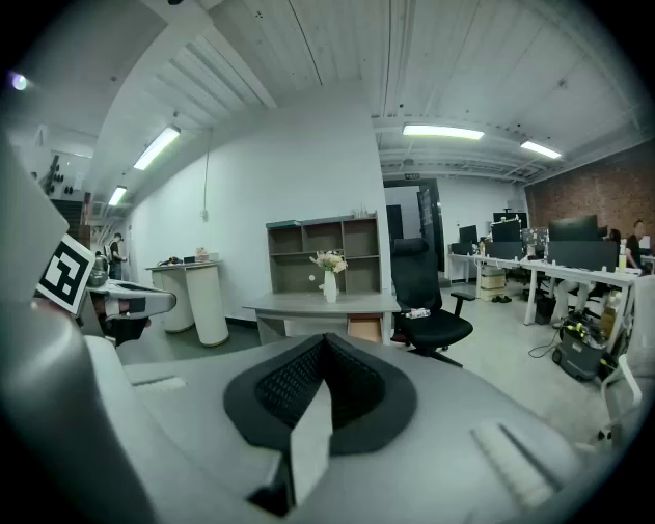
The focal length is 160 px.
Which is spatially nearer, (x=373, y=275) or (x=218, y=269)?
(x=373, y=275)

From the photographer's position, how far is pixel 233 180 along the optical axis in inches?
56.59

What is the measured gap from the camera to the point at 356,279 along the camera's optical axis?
1.248m

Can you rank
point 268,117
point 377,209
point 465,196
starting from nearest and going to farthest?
point 377,209
point 268,117
point 465,196

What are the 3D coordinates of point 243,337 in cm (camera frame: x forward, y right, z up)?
(133.7, -81.2, -73.7)

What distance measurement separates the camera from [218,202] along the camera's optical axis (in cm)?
150.6

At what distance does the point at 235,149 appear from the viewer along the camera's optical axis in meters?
1.410

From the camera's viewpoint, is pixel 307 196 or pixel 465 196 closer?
pixel 307 196

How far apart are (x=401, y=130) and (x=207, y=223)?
9.160ft

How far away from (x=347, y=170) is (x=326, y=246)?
0.655 metres

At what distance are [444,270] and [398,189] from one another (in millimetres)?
2445

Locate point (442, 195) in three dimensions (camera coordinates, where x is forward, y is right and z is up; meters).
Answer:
(3.045, 2.715, 1.557)

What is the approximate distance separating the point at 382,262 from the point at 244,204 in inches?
55.52

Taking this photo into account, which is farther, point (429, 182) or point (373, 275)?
point (429, 182)

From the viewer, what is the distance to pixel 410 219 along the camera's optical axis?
3904 mm

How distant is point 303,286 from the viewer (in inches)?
53.20

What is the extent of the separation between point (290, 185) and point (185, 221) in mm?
1655

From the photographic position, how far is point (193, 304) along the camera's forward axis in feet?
3.653

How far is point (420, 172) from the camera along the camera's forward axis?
2811 millimetres

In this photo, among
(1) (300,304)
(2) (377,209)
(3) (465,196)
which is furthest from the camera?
(3) (465,196)

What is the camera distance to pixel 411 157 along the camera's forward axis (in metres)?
2.325

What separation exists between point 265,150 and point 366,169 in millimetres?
1033

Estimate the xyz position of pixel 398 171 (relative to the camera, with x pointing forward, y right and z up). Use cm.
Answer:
(296.5, 153.6, 196.2)
